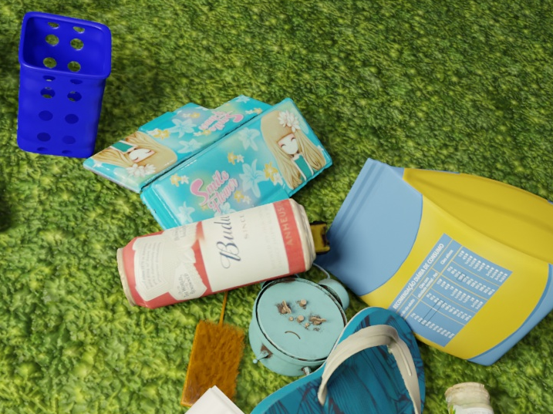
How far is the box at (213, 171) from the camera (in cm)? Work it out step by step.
Opposite edges: (86, 168), (300, 113)
Real size ≈ 23.4 cm
Size in pixels = √((300 − 86)² + (168 − 113)²) = 221 px
Focal length ≈ 710 px
Distance from the camera = focal length × real size ÷ size in pixels = 710 × 23.4 ÷ 221 = 75.2 cm
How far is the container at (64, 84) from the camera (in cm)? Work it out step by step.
Opposite edges: (61, 15), (61, 156)
Real size ≈ 14.1 cm
Size in pixels = 156 − 15 = 141 px
Distance from the camera = focal length × real size ÷ size in pixels = 710 × 14.1 ÷ 141 = 71.0 cm
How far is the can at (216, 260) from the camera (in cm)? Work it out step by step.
Opposite edges: (121, 279), (311, 231)
Real size ≈ 17.5 cm
Size in pixels = √((311 − 121)² + (279 − 231)²) = 196 px
Distance from the camera = focal length × real size ÷ size in pixels = 710 × 17.5 ÷ 196 = 63.4 cm
